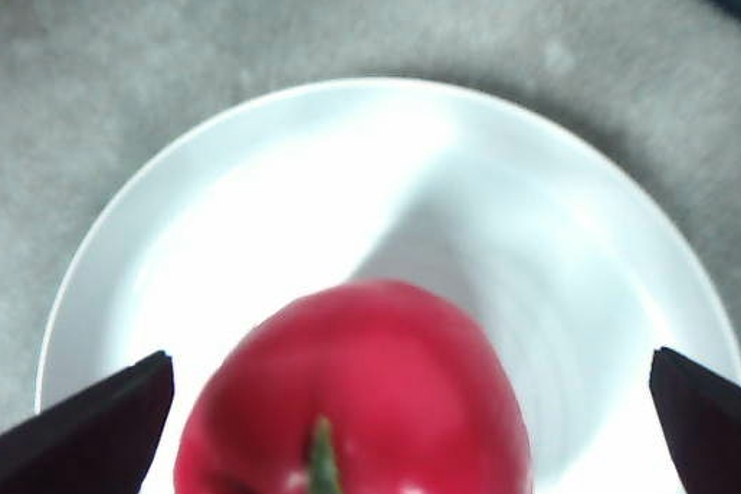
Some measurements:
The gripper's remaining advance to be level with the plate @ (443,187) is 62 millimetres.
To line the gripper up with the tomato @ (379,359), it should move 7 millimetres left and 5 millimetres up.
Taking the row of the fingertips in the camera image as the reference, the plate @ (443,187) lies above it.
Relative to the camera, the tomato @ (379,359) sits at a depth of 117 millimetres.
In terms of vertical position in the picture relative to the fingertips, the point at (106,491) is further down.
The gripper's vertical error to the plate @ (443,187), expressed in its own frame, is 15 millimetres up.
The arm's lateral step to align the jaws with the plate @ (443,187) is 8 millimetres right.
